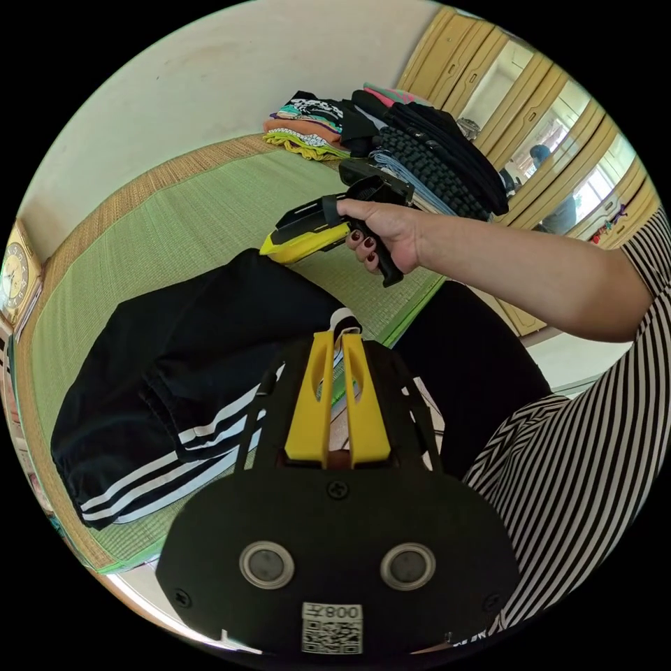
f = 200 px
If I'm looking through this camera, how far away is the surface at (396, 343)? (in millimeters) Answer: 333
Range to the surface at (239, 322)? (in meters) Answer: 0.265
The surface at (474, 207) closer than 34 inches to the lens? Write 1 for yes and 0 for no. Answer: 1
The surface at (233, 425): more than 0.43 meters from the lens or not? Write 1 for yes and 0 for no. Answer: 0
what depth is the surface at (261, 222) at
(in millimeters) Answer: 361
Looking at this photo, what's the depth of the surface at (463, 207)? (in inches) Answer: 14.8
